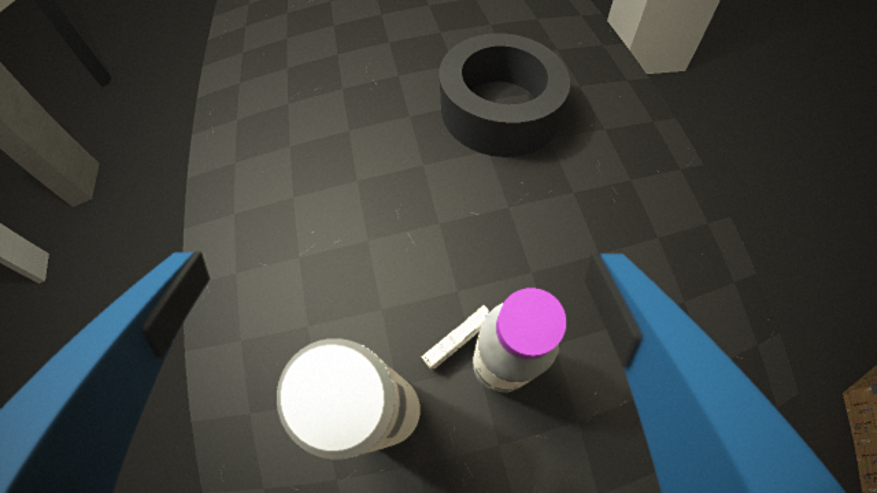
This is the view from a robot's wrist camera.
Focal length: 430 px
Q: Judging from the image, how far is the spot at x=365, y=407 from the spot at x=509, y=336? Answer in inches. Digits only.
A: 2.6
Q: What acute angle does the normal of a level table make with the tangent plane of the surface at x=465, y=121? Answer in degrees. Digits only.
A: 0
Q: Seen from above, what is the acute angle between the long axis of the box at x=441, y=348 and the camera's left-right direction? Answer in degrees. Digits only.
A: 40
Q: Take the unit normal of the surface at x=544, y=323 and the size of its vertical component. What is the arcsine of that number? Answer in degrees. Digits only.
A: 90
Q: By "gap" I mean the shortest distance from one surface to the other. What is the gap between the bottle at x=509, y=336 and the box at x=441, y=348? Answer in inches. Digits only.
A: 0.3
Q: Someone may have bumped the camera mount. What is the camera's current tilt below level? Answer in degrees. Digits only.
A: 66
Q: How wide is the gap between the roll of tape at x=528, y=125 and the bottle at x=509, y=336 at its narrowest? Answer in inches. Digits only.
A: 6.2
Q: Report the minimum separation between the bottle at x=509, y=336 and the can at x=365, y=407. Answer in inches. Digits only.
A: 1.7
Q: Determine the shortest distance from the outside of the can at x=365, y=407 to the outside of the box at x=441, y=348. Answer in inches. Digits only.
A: 0.7
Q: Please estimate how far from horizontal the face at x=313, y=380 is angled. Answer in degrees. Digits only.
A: 0
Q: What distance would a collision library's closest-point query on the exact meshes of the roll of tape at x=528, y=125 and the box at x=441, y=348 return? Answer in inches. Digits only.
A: 5.6
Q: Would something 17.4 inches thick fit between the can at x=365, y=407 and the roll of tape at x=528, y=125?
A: No
